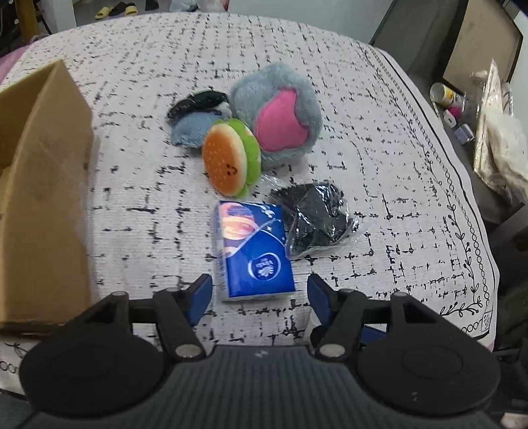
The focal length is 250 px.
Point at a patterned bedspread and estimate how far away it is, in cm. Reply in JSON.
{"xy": [383, 146], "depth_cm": 29.2}
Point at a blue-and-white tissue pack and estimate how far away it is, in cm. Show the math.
Position in the image: (250, 236)
Edges: (246, 202), (259, 298)
Span in pixels = √((259 - 246)² + (298 - 202)²) = 97 px
True span ≈ 6.9 cm
Distance = focal length · true span / span in pixels = 250 · 6.9 / 97 = 17.8 cm
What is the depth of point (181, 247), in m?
0.175
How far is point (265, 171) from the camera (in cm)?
23.0
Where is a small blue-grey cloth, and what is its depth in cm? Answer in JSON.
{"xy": [189, 131], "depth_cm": 21.1}
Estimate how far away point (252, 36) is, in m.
0.351
